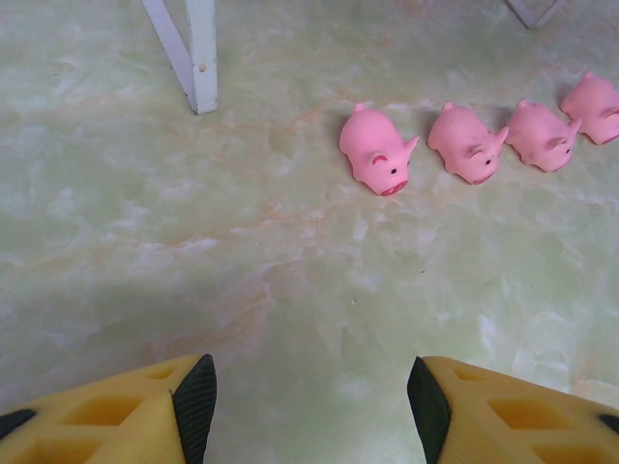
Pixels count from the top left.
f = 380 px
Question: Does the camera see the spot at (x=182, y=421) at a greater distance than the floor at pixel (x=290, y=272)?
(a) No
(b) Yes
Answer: (a)

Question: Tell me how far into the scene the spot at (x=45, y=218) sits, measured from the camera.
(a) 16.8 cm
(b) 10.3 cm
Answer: (a)

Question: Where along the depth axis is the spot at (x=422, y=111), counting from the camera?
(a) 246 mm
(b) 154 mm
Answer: (a)

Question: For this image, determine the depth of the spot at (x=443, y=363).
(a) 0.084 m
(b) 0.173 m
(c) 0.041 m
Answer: (a)

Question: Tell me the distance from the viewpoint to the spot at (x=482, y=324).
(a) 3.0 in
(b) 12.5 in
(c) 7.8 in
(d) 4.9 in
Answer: (c)

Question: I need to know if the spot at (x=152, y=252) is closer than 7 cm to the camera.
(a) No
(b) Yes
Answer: (a)

